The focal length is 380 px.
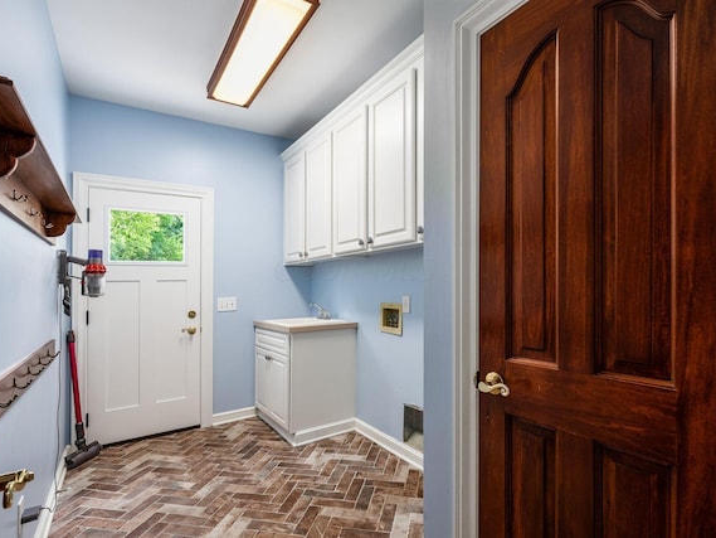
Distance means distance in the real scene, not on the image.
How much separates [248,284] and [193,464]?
62.6 inches

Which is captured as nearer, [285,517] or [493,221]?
[493,221]

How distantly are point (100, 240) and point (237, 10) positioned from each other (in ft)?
6.77

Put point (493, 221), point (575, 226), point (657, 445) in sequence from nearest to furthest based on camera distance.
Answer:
point (657, 445), point (575, 226), point (493, 221)

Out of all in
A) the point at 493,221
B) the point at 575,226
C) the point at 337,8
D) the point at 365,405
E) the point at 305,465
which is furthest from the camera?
the point at 365,405

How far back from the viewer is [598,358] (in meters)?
1.10

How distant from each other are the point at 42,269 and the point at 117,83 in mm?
1686

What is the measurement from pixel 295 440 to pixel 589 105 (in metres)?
2.86

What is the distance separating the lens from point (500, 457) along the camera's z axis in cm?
134

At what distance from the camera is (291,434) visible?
3.02m

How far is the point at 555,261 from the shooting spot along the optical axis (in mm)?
1192

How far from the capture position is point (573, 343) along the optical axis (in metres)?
1.14

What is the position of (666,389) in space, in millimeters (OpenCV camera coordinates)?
(755, 296, 950)

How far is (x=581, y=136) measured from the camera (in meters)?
1.13

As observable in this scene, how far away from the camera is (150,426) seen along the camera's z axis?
3195 mm

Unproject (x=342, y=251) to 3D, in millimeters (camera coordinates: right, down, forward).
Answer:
(-116, -134, 2927)

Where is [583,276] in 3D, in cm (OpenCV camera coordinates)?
(65, 2, 112)

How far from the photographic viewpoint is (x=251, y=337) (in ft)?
12.1

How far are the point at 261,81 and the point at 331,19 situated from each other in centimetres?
64

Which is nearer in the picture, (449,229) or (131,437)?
(449,229)

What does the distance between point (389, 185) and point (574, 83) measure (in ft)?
4.50

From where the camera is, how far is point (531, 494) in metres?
1.25

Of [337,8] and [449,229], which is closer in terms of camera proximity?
[449,229]
